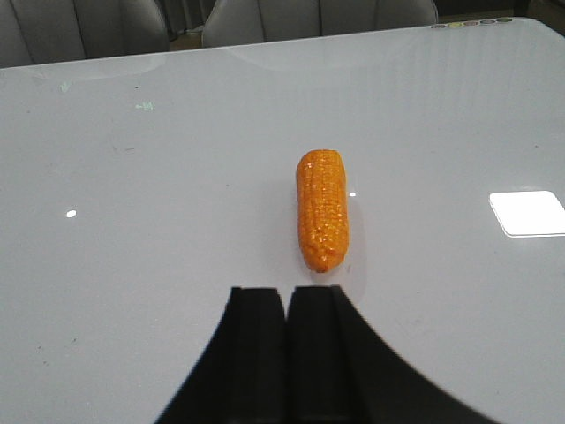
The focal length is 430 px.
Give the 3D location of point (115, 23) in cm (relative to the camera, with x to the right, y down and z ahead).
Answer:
(-40.8, -44.2, 108.8)

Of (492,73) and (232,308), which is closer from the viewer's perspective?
(232,308)

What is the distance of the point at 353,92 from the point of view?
0.592 m

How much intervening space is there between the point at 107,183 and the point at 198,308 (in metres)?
0.222

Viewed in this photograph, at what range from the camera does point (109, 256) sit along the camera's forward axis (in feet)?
1.207

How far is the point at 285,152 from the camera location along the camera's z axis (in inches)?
18.88

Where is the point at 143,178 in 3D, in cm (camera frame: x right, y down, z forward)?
(-14.6, -2.5, 46.6)

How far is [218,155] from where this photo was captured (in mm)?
491

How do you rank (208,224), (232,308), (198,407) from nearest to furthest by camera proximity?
(198,407), (232,308), (208,224)

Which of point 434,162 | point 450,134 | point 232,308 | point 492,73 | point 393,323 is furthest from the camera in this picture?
point 492,73

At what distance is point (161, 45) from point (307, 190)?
823mm

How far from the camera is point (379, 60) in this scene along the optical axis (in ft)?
2.231

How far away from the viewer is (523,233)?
0.335 meters

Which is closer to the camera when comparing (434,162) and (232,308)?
(232,308)

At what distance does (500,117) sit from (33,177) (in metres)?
0.528

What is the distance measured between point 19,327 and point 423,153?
15.10 inches

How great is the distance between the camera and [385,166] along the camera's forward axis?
1.417 ft

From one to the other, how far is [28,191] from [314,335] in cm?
47.3

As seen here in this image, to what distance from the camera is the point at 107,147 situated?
0.537 metres

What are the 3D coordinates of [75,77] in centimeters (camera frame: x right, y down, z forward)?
(-36.3, -22.1, 77.9)

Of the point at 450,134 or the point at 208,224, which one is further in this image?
the point at 450,134

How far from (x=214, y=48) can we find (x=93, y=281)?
0.595 m

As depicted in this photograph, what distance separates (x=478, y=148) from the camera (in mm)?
440
